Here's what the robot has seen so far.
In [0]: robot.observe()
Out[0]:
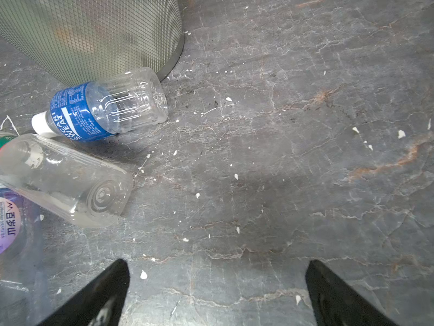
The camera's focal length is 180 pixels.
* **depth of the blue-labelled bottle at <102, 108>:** 20.9 cm.
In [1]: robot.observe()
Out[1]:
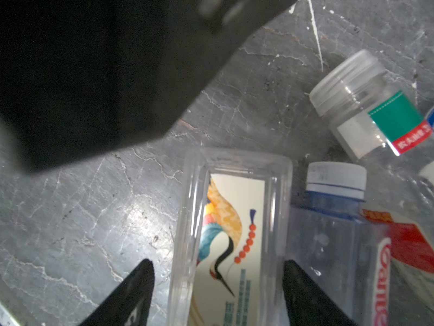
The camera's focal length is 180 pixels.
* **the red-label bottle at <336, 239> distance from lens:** 9.2 cm.
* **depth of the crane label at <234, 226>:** 8.3 cm.
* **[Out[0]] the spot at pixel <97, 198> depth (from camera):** 18.0 cm.
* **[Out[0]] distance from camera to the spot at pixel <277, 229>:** 19.4 cm.
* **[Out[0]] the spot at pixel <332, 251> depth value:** 18.0 cm.
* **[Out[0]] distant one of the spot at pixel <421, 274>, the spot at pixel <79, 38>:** The spot at pixel <79, 38>.
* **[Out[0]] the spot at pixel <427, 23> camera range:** 25.0 cm.
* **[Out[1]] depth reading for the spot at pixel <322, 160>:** 14.6 cm.
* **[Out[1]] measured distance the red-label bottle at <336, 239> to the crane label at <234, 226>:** 5.5 cm.
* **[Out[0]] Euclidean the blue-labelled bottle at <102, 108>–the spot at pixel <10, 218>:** 14.4 cm.
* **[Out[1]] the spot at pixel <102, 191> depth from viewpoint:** 14.8 cm.
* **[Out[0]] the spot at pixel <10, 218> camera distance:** 19.6 cm.
